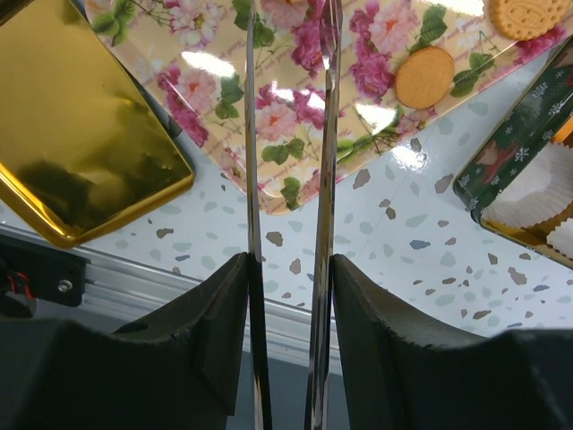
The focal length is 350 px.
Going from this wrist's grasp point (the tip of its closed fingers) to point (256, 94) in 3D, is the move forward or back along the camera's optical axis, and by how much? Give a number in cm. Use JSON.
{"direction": "forward", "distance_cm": 11.9}

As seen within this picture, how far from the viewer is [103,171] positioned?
1.018 ft

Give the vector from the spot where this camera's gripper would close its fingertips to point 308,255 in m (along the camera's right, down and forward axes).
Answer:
(0.016, 0.018, 0.206)

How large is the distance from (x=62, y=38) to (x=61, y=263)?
0.712 feet

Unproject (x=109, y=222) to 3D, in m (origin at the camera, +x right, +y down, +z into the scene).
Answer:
(-0.177, 0.002, 0.337)

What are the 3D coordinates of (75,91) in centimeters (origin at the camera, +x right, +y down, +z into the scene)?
(-17.1, -10.1, 27.4)

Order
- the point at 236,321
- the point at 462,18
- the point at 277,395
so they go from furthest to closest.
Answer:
the point at 277,395 → the point at 462,18 → the point at 236,321

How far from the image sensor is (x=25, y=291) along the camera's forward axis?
378 millimetres

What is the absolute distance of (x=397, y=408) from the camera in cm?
6.5

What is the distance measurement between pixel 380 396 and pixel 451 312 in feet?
1.197

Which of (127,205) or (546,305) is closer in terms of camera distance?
(127,205)

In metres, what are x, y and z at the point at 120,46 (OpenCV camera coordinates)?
(-0.123, -0.124, 0.247)

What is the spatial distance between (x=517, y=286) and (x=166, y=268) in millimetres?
372

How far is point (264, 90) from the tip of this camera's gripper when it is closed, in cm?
16.6

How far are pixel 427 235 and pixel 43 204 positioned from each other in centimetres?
36.7

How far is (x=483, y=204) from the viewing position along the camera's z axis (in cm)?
26.1

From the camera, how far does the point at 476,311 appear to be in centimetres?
38.9

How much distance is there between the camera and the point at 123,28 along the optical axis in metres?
0.248

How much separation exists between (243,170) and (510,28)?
217mm

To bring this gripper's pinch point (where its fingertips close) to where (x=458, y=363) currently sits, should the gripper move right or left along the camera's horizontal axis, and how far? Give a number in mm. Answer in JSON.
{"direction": "right", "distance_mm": 22}

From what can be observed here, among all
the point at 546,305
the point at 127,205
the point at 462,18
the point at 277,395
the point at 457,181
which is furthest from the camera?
the point at 277,395

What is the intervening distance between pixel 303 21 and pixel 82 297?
14.39 inches

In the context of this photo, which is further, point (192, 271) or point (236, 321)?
point (192, 271)

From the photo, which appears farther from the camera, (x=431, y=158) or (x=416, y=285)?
(x=416, y=285)

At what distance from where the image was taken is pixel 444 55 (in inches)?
9.56

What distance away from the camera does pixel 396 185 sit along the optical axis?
0.311m

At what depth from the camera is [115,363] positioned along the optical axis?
0.141 ft
